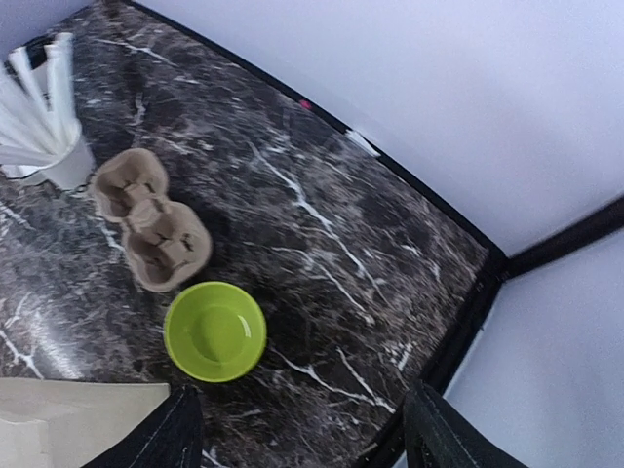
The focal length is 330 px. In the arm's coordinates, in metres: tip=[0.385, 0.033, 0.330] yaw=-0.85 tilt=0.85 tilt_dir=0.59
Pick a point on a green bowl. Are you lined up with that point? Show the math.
Green bowl: at (215, 327)
Where the gripper would land if lowered vertically: (265, 375)
Error right in the picture ≈ -0.062 m
Error up in the picture ≈ 0.057 m
Picture right, in the arm's axes = (cos(yaw), sin(yaw)) = (cos(-0.85), sin(-0.85)) = (0.660, -0.751)
Picture up, in the arm's axes = (-sin(yaw), cos(yaw)) = (0.751, 0.660)
Move = error right * picture right + error up * picture up = -0.062 * (0.660, -0.751) + 0.057 * (0.751, 0.660) = (0.002, 0.084) m
Target = tip + move = (0.385, 0.033) + (0.002, 0.084) = (0.387, 0.117) m
Distance to move = sqrt(0.002^2 + 0.084^2) = 0.084 m
Lined up (within 0.02 m)? 0.084 >= 0.02, so no
